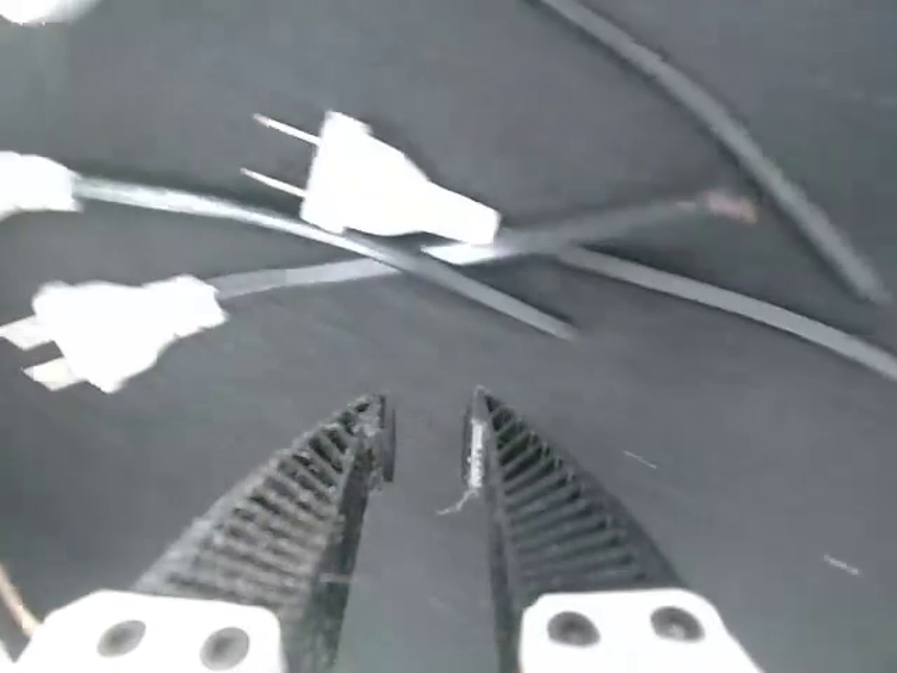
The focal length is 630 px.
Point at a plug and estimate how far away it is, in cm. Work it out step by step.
Position in the image: (366, 188)
Edge pixels: (338, 231), (393, 148)
Apparent size = √((393 − 338)² + (231 − 148)²) = 100 px
Physical size ≈ 2.5 cm
Depth = focal length × physical size / apparent size = 630 × 2.5 / 100 = 15.8 cm
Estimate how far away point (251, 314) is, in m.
0.171
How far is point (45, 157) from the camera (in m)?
0.156
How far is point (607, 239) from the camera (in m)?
0.157
